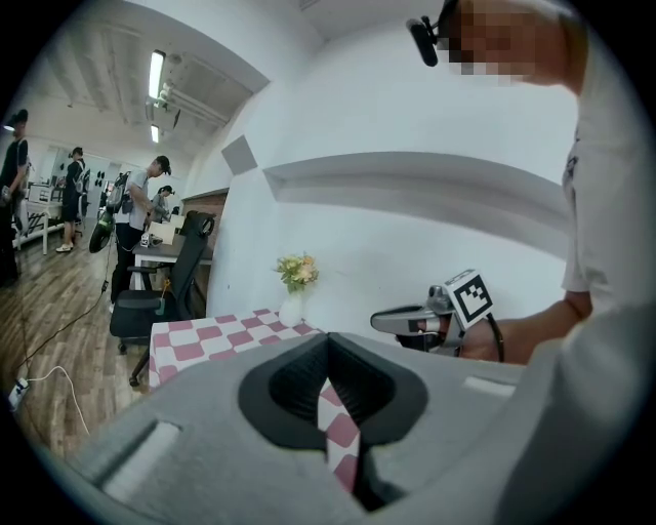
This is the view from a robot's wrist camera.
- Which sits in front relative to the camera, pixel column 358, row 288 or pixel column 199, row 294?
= pixel column 358, row 288
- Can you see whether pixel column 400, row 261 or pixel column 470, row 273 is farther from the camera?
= pixel column 400, row 261
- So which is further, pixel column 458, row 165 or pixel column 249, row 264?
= pixel column 249, row 264
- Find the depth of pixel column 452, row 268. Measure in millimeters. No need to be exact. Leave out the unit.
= 437
